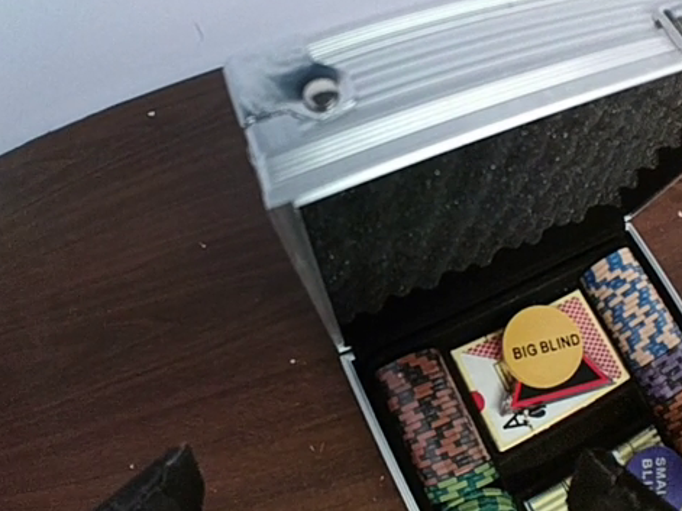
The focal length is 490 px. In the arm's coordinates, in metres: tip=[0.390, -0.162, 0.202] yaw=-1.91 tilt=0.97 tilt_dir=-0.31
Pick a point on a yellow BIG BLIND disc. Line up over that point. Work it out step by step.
Yellow BIG BLIND disc: at (543, 345)
Where the gripper would land: (396, 491)
Gap right in the image ≈ 0.082 m
Gap up in the image ≈ 0.075 m
Image right, in the arm's axes = (cos(yaw), sin(yaw)) = (cos(-1.91), sin(-1.91)) = (-0.333, -0.943)
Image up, in the arm's axes = (-sin(yaw), cos(yaw)) = (0.943, -0.333)
Move = gap right × image right + gap up × image up = 0.082 × (-0.333, -0.943) + 0.075 × (0.943, -0.333) = (0.043, -0.102) m
Goal = tip + move = (0.390, -0.162) + (0.043, -0.102) = (0.433, -0.264) m
Distance to move = √(0.043² + (-0.102)²) = 0.111 m
Lined up before the move (within 0.02 m)? 0.111 ≥ 0.02, so no
